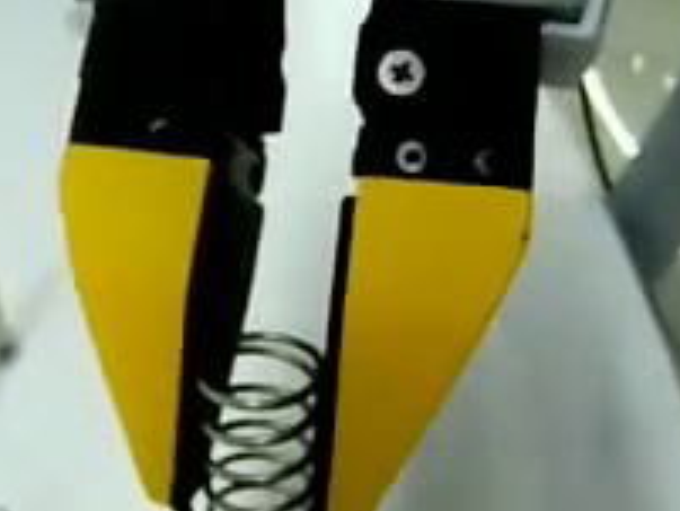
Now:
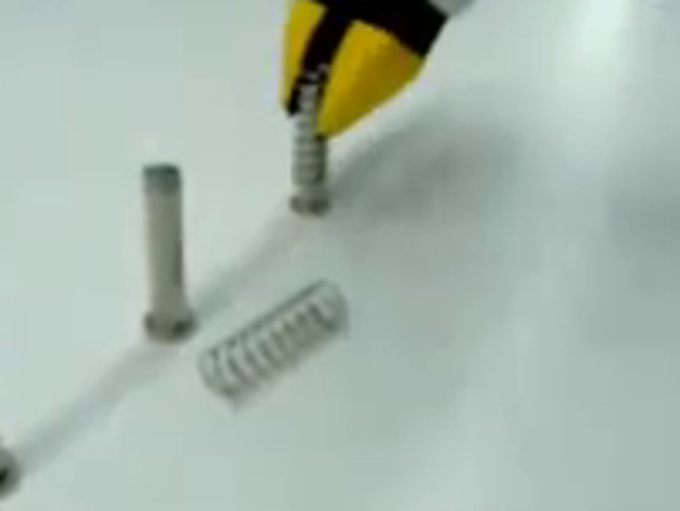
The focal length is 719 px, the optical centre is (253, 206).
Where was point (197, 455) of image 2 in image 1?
out of view
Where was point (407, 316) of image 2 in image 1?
[129, 497]
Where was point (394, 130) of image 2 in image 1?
hidden
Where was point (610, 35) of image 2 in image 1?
out of view
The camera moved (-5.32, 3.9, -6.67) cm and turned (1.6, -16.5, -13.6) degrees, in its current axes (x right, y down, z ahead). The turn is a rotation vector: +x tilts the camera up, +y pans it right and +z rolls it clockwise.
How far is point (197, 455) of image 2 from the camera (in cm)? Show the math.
Same point in image 1: out of view, so can't triangulate
Depth ≈ 18.8 cm
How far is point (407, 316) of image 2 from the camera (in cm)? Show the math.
Same point in image 1: (129, 497)
Lens distortion: too large to triangulate
Depth ≈ 24.4 cm
